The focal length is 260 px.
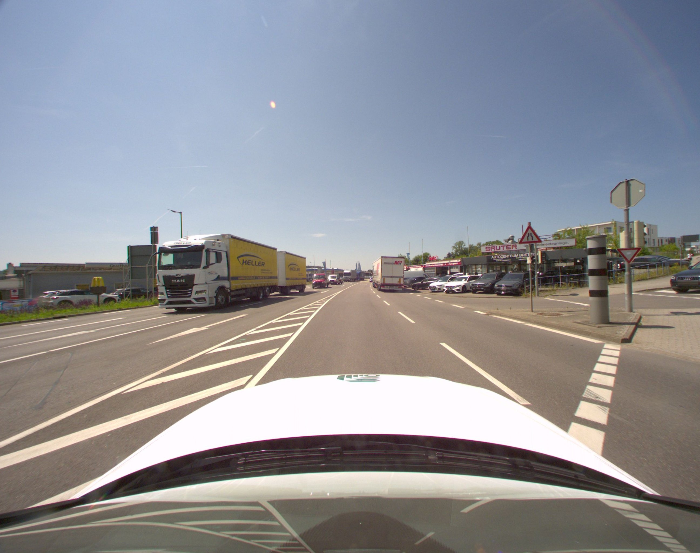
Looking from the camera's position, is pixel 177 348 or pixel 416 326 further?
pixel 416 326

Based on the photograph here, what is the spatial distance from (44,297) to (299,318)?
33.6 m

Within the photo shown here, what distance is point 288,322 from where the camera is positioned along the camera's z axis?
30.7ft

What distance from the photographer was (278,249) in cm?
2204

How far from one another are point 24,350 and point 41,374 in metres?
3.24

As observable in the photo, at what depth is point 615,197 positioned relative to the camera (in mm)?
9120

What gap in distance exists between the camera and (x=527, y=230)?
34.3 ft

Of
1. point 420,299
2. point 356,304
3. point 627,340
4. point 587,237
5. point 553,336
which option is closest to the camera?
point 627,340

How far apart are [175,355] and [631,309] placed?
43.9 ft

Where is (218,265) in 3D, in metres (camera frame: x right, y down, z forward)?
(-6.92, -0.48, 13.31)

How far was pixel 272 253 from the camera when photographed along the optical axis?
2077 cm

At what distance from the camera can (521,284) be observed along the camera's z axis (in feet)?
62.3

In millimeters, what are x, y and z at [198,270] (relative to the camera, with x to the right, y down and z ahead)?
(-7431, -213, 12452)

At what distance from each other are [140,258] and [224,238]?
31.6ft

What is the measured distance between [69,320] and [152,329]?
8.61 m

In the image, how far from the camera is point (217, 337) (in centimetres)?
718

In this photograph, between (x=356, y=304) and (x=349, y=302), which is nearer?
(x=356, y=304)

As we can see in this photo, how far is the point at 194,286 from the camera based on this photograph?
12.4 metres

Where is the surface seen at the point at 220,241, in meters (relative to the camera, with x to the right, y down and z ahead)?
(-7.19, -1.76, 13.98)

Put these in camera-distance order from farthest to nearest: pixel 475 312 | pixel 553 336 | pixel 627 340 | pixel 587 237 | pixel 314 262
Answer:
pixel 314 262
pixel 475 312
pixel 587 237
pixel 553 336
pixel 627 340

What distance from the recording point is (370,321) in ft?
30.7

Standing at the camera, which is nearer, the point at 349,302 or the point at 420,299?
the point at 349,302

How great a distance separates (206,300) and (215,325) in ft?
13.4
